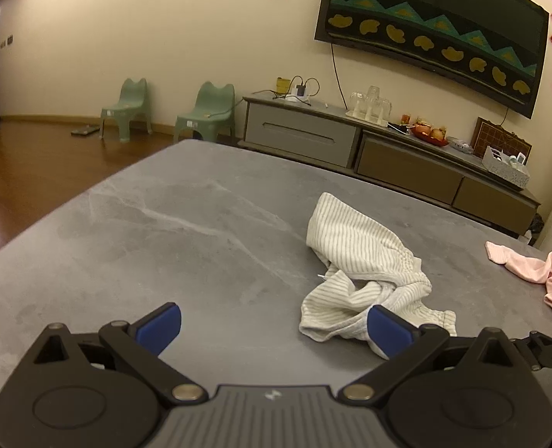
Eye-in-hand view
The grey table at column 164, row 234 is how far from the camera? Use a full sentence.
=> The distance between the camera and the grey table at column 164, row 234 comes out to 37cm.
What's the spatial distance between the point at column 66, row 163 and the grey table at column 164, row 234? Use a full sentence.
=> The straight-line distance between the point at column 66, row 163 and the grey table at column 164, row 234 is 172cm.
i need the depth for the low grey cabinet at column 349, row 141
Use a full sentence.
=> From the lens, the low grey cabinet at column 349, row 141 is about 140cm away.
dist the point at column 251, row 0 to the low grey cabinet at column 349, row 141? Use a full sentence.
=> The distance separating the point at column 251, row 0 and the low grey cabinet at column 349, row 141 is roughly 113cm.
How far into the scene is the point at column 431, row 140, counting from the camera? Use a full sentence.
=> The point at column 431, row 140 is at a depth of 131cm.
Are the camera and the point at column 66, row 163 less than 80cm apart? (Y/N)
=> N.
